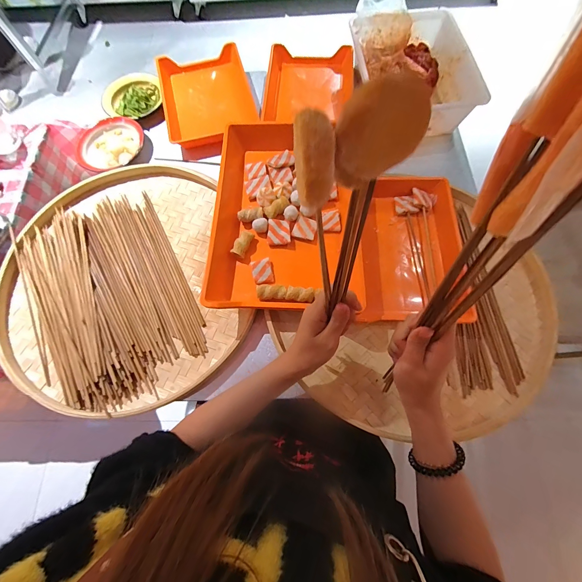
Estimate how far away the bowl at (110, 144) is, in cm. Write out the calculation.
Opposite edges: (77, 143), (143, 143)
Physical span ≈ 15.0 cm
Apparent span = 143 - 77 = 66 px
Focal length ≈ 280 px
Distance = focal length · physical span / apparent span = 280 · 15.0 / 66 = 63.6 cm
